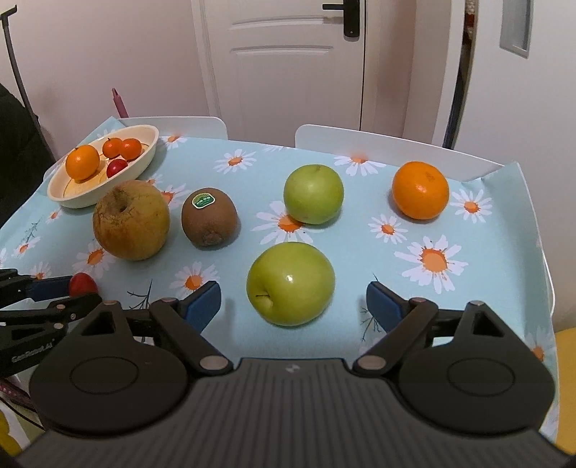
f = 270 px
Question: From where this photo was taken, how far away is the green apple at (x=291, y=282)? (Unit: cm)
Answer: around 14.5 centimeters

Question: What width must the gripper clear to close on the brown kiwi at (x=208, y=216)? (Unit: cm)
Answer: around 4.8 centimeters

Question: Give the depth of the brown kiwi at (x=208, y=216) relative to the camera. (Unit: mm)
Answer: around 209 millimeters

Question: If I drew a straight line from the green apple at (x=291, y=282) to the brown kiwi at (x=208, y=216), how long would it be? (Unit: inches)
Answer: around 3.9 inches

